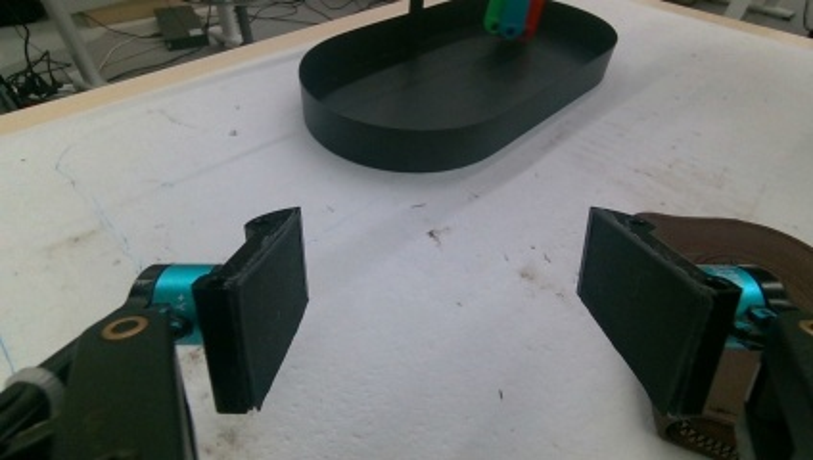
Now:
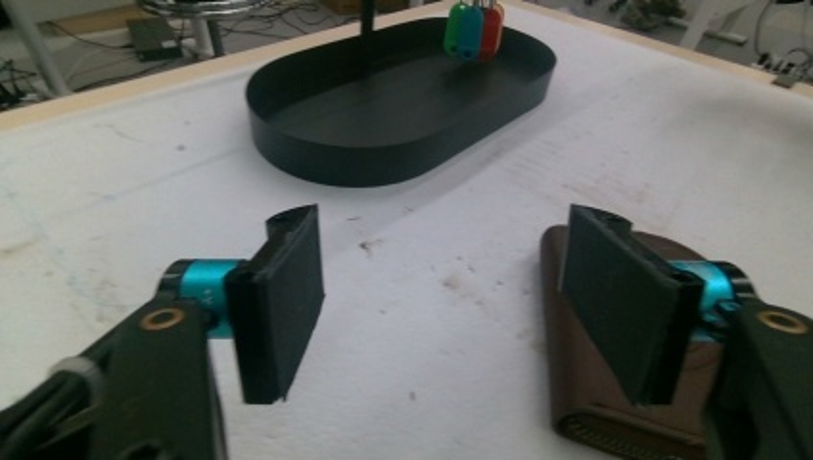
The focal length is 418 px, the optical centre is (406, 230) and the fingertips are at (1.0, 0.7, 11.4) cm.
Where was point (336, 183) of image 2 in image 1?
[395, 168]
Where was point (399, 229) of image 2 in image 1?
[467, 216]
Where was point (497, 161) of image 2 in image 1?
[561, 145]
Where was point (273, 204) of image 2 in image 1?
[332, 190]
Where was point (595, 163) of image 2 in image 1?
[666, 146]
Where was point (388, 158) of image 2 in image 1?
[446, 141]
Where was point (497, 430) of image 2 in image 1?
[596, 432]
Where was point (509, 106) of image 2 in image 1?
[567, 86]
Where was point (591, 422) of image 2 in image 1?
[707, 428]
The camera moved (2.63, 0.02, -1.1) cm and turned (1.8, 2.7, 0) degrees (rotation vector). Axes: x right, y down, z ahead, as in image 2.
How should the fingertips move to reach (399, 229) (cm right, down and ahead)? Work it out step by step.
In image 1: (467, 216)
Lens distortion: small
Without the rotation = (467, 216) rotated by (-1.8, -2.7, 0) degrees = (447, 229)
Disparity in x = 447 - 399 = 48 px
Pixels from centre = 447 - 406 = 41 px
Depth = (focal length × move right - pixels from centre × move ahead) / disparity = (418 × 2.63 - 41 × (-1.1)) / 48 = (1099.34 - (-45.1)) / 48 = 1144.44 / 48 = 23.8 cm
Right of the camera = (x - centre x) × depth / focal length = (399 - 406) × 23.8 / 418 = -0.4 cm
Down from the camera = (y - centre y) × depth / focal length = (229 - 230) × 23.8 / 418 = -0.1 cm
From the fingertips = (right, down, depth) - fingertips = (-0.4, -0.1, 23.8) - (1.0, 0.7, 11.4) = (-1.4, -0.8, 12.4) cm
Would the fingertips close on that exact spot? no
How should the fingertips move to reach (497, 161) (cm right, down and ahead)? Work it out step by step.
In image 1: (561, 145)
Lens distortion: small
Without the rotation = (561, 145) rotated by (-1.8, -2.7, 0) degrees = (538, 160)
Disparity in x = 538 - 497 = 41 px
Pixels from centre = 538 - 406 = 132 px
Depth = (focal length × move right - pixels from centre × move ahead) / disparity = (418 × 2.63 - 132 × (-1.1)) / 41 = (1099.34 - (-145.2)) / 41 = 1244.54 / 41 = 30.4 cm
Right of the camera = (x - centre x) × depth / focal length = (497 - 406) × 30.4 / 418 = 6.6 cm
Down from the camera = (y - centre y) × depth / focal length = (161 - 230) × 30.4 / 418 = -5.0 cm
From the fingertips = (right, down, depth) - fingertips = (6.6, -5.0, 30.4) - (1.0, 0.7, 11.4) = (5.6, -5.7, 19.0) cm
Would the fingertips close on that exact spot? no
